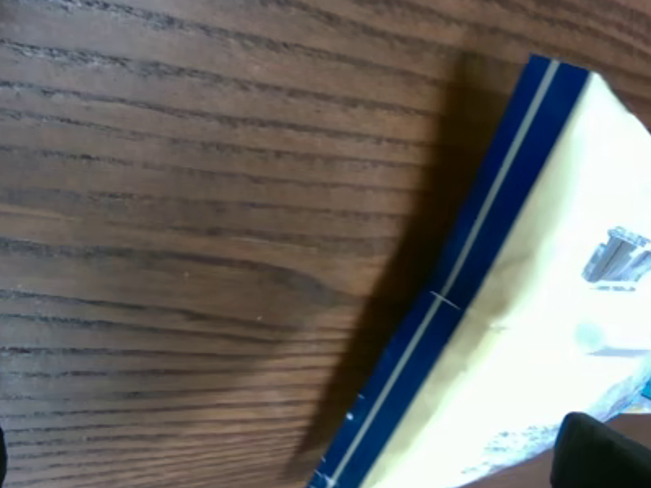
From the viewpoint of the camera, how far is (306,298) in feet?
0.44

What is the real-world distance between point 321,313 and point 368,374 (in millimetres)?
36

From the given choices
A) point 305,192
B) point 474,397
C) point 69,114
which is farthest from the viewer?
point 474,397

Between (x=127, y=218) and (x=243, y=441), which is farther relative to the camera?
(x=243, y=441)

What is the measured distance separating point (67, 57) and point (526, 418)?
158 millimetres

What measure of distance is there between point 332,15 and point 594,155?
2.56 inches

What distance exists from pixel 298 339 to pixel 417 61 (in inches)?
2.88

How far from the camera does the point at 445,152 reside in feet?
0.46

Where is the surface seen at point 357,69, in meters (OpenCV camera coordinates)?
(0.006, -0.036, 0.112)

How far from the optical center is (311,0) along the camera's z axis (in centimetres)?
9.9

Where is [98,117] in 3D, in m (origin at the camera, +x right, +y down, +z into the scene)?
(-0.038, -0.021, 0.085)

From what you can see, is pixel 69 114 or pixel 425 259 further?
pixel 425 259

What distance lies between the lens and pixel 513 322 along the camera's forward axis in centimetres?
13.3

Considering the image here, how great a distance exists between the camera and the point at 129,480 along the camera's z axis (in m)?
0.12

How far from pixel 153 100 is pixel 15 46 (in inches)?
0.90

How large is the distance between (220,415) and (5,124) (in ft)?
0.29

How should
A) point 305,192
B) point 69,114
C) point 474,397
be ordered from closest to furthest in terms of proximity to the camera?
point 69,114, point 305,192, point 474,397

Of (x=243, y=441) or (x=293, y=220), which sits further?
(x=243, y=441)

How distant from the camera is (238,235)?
0.11 metres

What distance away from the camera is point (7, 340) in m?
0.09

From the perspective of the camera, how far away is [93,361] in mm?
105

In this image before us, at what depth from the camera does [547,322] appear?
14.2 centimetres

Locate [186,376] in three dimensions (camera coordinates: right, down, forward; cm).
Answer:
(-3.3, 3.1, 12.1)
